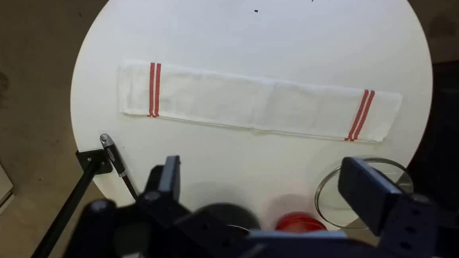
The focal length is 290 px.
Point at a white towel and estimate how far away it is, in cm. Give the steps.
Location: (168, 91)
Edge pixels: (118, 85), (394, 119)
Size in pixels = √((394 - 118)² + (119 - 85)²) = 278 px
Physical size ≈ 67.1 cm
Distance = focal length · physical size / size in pixels = 290 · 67.1 / 278 = 70.0 cm
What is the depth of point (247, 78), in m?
0.683
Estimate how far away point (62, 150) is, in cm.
168.1
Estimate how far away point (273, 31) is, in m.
0.632
